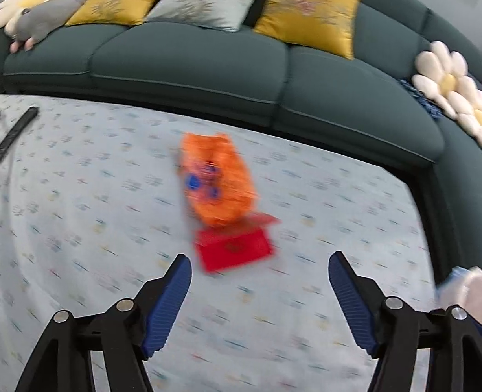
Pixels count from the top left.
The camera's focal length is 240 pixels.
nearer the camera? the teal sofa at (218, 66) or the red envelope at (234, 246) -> red envelope
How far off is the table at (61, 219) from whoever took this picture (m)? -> 0.255
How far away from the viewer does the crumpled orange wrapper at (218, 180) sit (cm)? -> 31.8
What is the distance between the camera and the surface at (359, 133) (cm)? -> 71.4
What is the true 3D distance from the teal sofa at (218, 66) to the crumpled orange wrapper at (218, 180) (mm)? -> 517
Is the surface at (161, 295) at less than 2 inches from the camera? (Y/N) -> N.
